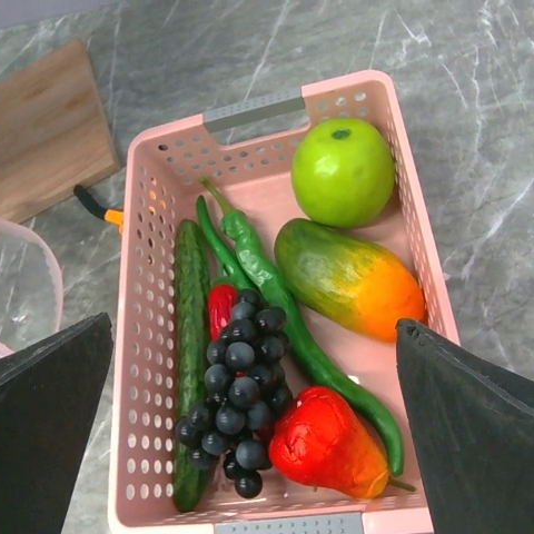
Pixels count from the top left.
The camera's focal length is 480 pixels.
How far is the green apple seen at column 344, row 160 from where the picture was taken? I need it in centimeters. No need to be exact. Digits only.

33

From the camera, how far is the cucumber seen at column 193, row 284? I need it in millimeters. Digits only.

383

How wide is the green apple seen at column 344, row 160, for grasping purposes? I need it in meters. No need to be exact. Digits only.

0.07

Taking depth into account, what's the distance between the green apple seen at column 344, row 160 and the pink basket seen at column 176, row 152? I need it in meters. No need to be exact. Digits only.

0.15

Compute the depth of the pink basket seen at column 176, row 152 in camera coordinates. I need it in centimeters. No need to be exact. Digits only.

40

